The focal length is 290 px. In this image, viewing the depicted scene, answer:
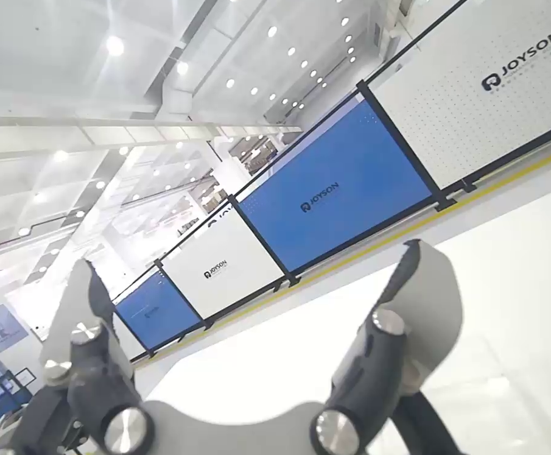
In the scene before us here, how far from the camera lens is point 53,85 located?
5.03m

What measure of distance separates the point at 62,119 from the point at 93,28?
6.249 feet

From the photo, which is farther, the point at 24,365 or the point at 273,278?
the point at 24,365

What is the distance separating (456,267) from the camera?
418 millimetres

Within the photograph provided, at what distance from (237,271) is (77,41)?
212.51 inches

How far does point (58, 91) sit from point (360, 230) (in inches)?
251.77

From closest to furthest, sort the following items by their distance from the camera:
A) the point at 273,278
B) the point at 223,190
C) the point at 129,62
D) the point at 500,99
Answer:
the point at 500,99 < the point at 273,278 < the point at 129,62 < the point at 223,190

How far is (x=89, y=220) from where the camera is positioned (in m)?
6.65

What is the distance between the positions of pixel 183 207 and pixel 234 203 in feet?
17.70

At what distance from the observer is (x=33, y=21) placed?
4129 millimetres

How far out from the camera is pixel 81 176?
6343 mm

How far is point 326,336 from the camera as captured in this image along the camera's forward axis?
0.46 m

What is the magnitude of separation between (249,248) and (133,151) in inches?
229.99

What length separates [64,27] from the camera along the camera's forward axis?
4524 millimetres

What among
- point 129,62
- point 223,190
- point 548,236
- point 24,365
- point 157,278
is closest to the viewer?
point 548,236

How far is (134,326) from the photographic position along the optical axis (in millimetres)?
3593

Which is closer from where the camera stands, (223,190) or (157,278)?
(157,278)

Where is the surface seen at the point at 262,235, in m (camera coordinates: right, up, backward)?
(-0.123, -0.081, -2.743)

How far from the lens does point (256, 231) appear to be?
108.07 inches

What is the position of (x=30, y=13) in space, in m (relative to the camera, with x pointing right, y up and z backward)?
(-3.850, 3.367, -4.046)

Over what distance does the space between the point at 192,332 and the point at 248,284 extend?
1.12 m

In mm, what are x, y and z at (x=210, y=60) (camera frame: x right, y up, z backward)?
(-1650, 4237, -7105)

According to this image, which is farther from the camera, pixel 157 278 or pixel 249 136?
pixel 249 136
